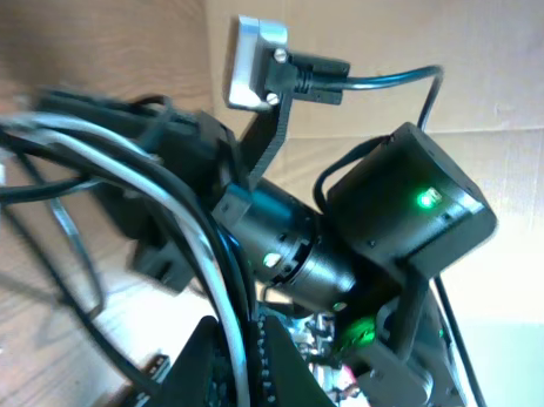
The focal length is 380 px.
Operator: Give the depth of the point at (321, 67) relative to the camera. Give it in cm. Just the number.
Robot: 18.3
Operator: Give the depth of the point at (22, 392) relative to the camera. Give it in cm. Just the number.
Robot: 37.9
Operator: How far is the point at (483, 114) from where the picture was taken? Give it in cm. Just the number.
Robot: 76.8
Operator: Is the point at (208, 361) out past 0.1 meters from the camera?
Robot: No.
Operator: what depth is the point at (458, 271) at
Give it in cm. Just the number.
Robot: 86.4
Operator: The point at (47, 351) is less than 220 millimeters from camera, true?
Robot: No.
